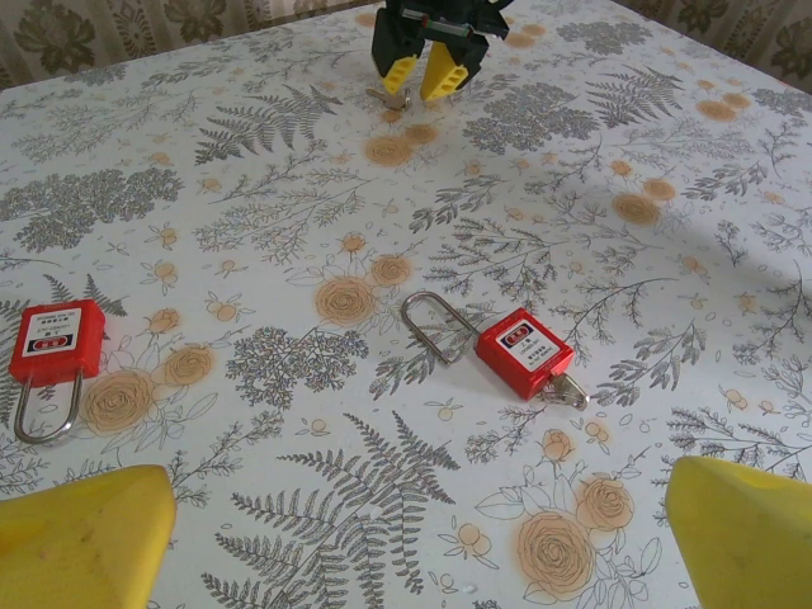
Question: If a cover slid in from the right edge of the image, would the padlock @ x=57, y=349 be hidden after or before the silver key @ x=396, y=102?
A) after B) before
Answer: A)

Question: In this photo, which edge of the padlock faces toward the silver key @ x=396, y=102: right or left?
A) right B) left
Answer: A)

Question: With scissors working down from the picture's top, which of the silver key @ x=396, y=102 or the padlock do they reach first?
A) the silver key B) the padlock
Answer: A)

